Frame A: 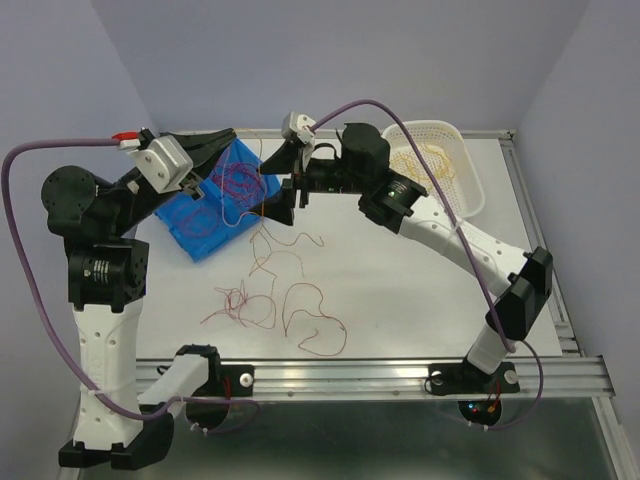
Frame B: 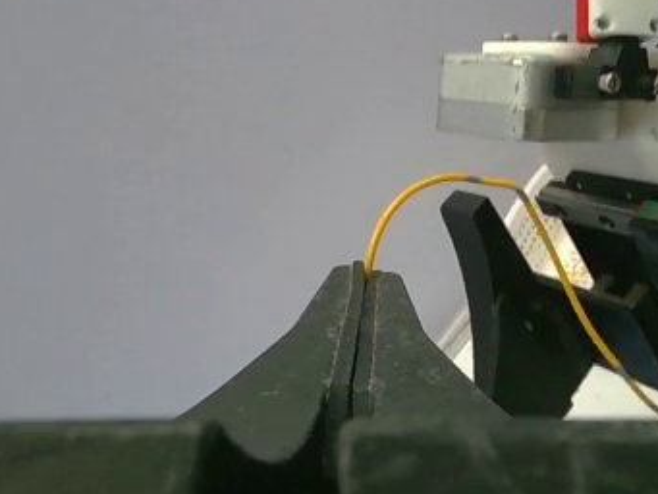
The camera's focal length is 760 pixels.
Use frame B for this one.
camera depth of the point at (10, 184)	63 centimeters
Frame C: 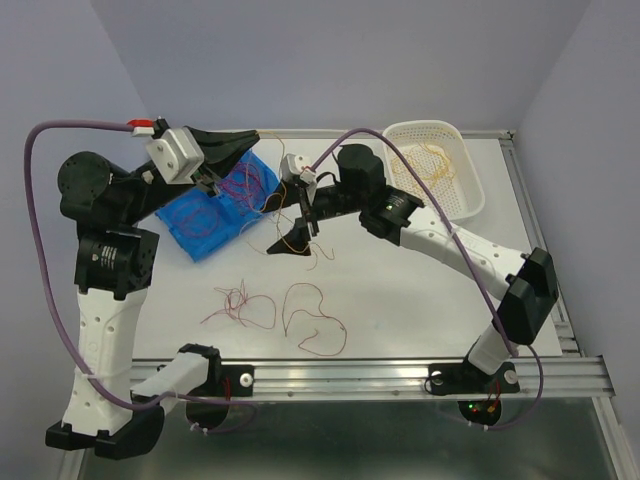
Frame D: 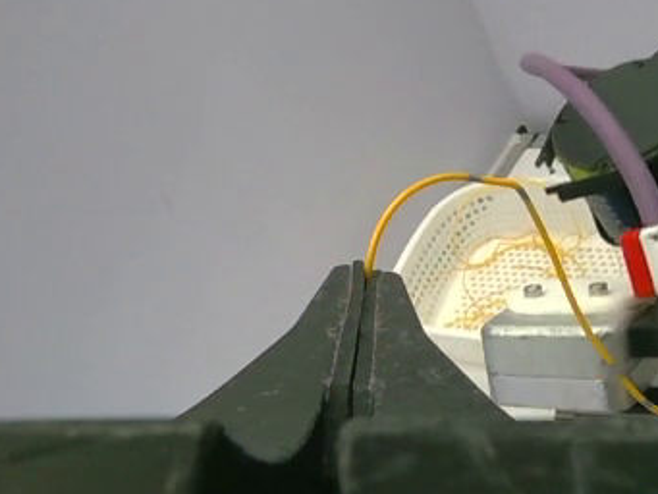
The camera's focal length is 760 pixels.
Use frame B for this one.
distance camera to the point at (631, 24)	19 centimeters
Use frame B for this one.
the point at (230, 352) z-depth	78 centimeters
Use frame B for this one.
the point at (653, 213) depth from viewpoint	22 centimeters
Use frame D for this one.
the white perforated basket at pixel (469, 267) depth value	96 centimeters
